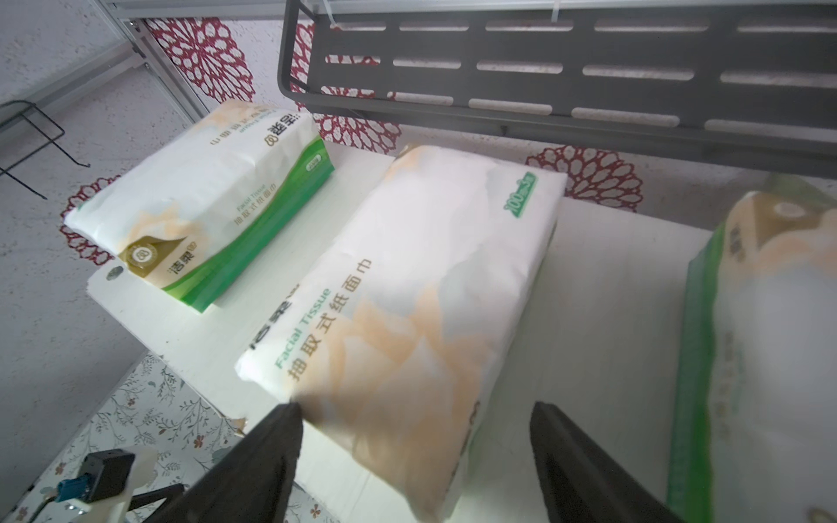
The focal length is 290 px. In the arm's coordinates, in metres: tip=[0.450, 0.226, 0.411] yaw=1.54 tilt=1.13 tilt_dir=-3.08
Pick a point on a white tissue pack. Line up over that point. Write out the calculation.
White tissue pack: at (385, 342)
Where the gripper would land: (416, 423)
Error right in the image ≈ -0.008 m
Error up in the image ≈ 0.021 m
Image right, in the arm's axes = (cos(yaw), sin(yaw)) = (cos(1.54), sin(1.54)) = (0.031, 1.000)
Image up, in the arm's axes = (-sin(yaw), cos(yaw)) = (-1.000, 0.031)
Move = error right * image right + error up * image up = -0.008 * (0.031, 1.000) + 0.021 * (-1.000, 0.031) = (-0.021, -0.007) m
New position = tip + move = (0.450, 0.226) + (-0.021, -0.007) = (0.429, 0.219) m
Length of the move = sqrt((-0.021)^2 + (-0.007)^2) = 0.022 m
Lined up already (within 0.02 m)? 0.022 >= 0.02, so no
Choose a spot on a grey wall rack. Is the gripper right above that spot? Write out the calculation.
Grey wall rack: at (719, 48)
Where the gripper would land: (416, 423)
Error right in the image ≈ 0.218 m
Error up in the image ≈ 0.223 m
Image right, in the arm's axes = (cos(yaw), sin(yaw)) = (cos(1.54), sin(1.54)) = (0.031, 1.000)
Image up, in the arm's axes = (-sin(yaw), cos(yaw)) = (-1.000, 0.031)
Move = error right * image right + error up * image up = 0.218 * (0.031, 1.000) + 0.223 * (-1.000, 0.031) = (-0.216, 0.225) m
New position = tip + move = (0.450, 0.226) + (-0.216, 0.225) = (0.234, 0.451) m
Length of the move = sqrt((-0.216)^2 + 0.225^2) = 0.312 m
Lined up (within 0.02 m)? 0.312 >= 0.02, so no
